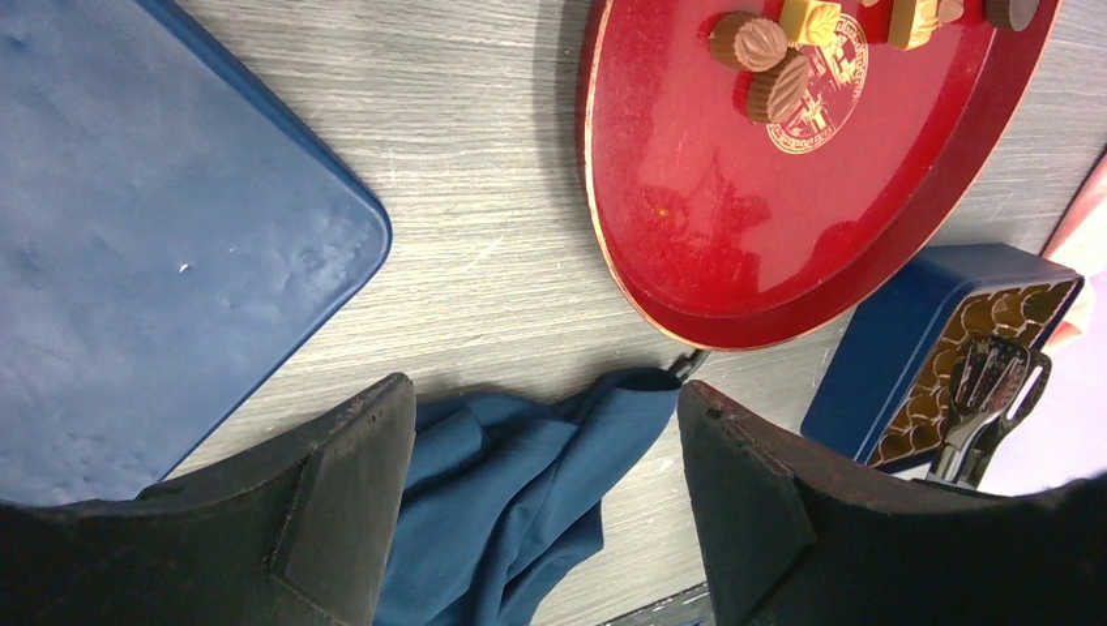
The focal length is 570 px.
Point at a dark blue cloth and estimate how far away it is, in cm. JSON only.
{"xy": [520, 462], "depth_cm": 29.9}
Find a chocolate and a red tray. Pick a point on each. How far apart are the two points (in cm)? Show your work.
Chocolate: pixel (747, 42), depth ≈ 24.6 cm
Red tray: pixel (759, 218), depth ≈ 32.9 cm
Gap in the image plane ≈ 7.2 cm
Depth gap = 32.9 − 24.6 = 8.3 cm
Straight-line distance = √(gap in the image plane² + depth gap²) = √(7.2² + 8.3²) = 11.0 cm
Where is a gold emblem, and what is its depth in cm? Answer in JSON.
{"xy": [804, 131], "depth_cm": 30.7}
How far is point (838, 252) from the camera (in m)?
0.379
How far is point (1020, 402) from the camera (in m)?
0.398
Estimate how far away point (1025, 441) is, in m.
0.686
